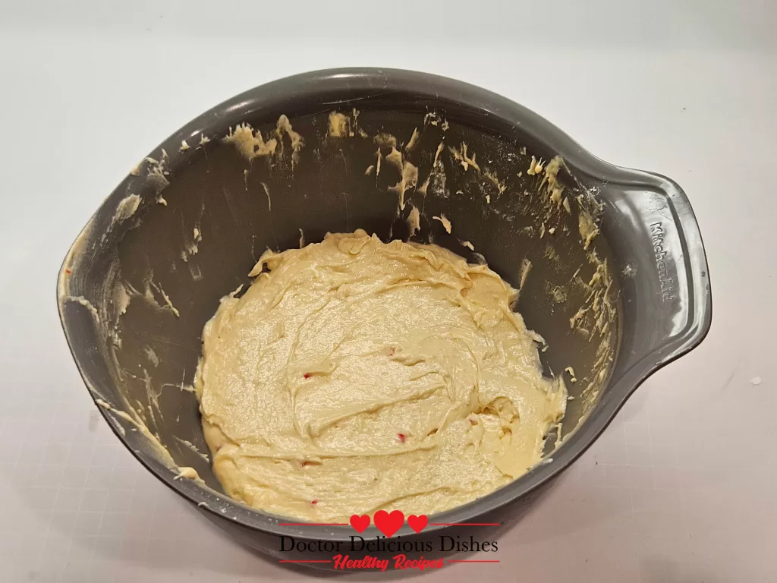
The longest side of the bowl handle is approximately 7.8 cm.
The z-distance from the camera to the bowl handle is 32.3 cm.
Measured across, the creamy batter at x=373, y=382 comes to 18.4 cm.
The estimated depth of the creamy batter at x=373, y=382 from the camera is 40.2 cm.
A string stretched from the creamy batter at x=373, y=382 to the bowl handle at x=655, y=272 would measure 15.1 cm.
